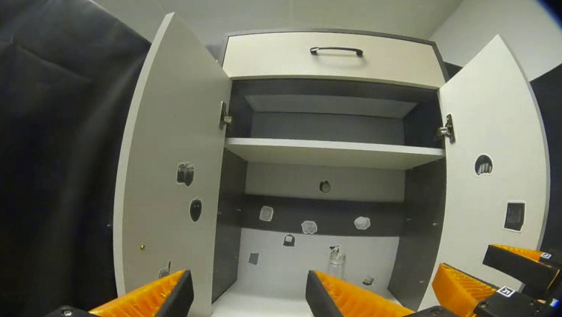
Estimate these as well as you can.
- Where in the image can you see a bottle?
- column 336, row 262
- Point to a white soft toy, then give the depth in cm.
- I don't see any white soft toy in this image.
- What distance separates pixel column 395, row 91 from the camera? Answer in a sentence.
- The depth is 47.5 cm.
